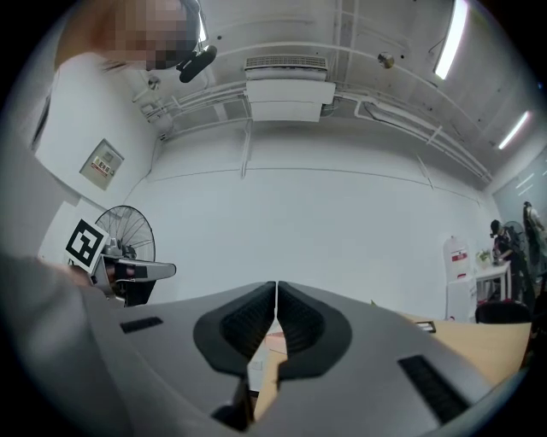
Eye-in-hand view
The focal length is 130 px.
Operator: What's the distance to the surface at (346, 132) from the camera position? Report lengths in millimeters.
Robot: 1618 millimeters.
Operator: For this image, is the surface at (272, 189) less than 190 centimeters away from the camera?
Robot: Yes.
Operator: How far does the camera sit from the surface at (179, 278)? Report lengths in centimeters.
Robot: 93.3 centimeters.
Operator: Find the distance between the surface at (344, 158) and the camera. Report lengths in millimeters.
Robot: 1383 millimeters.
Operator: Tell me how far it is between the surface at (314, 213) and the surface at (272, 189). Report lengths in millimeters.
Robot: 463 millimeters.
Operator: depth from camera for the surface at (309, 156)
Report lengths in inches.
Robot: 55.6 inches.
